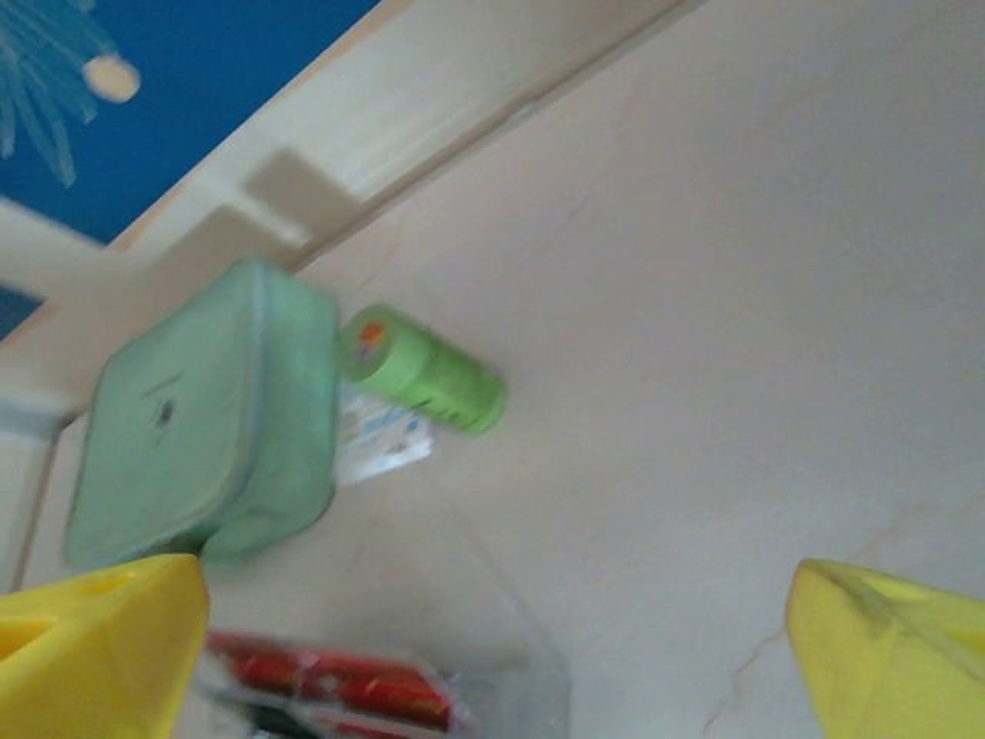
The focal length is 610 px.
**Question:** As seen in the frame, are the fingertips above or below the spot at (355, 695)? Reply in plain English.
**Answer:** The fingertips appear above the spot at (355, 695) in the frame.

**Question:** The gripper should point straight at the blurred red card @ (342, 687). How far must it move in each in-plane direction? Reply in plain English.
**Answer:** Slide 72 millimetres to the left and 189 millimetres down.

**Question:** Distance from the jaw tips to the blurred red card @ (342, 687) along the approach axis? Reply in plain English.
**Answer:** That'd be 116 millimetres.

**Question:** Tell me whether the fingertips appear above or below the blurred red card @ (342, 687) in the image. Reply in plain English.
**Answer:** In the image, the fingertips are above the blurred red card @ (342, 687).

